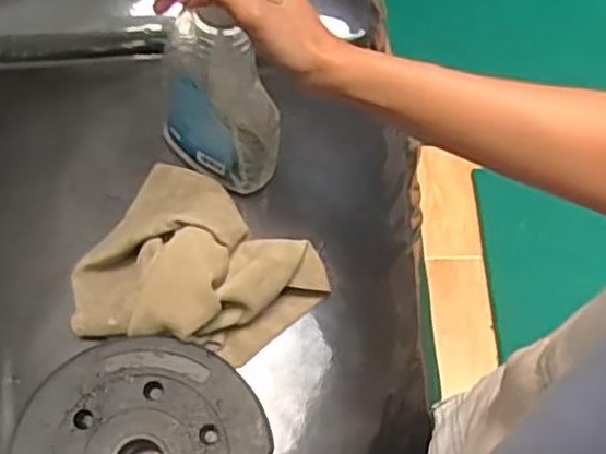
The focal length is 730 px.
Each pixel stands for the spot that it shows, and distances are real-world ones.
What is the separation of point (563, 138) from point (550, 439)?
249mm

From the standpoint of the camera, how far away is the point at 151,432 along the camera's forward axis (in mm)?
481

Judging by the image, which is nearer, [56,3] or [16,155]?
[16,155]

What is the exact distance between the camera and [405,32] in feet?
6.87

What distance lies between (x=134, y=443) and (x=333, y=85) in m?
0.27

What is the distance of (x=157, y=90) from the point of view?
61.5 centimetres

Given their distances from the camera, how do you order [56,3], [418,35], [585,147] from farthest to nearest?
[418,35] → [56,3] → [585,147]

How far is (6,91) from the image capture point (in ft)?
2.12

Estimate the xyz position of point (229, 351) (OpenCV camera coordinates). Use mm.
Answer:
(-53, 91, 528)

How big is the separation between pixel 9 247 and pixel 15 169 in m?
0.07

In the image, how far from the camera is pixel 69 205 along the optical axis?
58.1 centimetres

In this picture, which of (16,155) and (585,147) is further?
(16,155)

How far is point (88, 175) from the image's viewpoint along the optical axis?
0.59 m

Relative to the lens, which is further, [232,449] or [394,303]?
[394,303]

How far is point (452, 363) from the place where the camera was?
1267mm

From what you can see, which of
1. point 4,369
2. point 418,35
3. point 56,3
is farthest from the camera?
point 418,35

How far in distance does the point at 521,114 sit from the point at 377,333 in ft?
0.69

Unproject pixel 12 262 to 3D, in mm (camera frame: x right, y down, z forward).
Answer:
(-223, 28, 566)

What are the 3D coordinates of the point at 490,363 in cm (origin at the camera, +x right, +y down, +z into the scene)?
(32.8, 23.9, 126.3)

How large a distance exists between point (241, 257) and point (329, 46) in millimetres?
168

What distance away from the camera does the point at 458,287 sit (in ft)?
4.31

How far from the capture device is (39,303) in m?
0.55

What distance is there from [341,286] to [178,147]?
0.17 metres
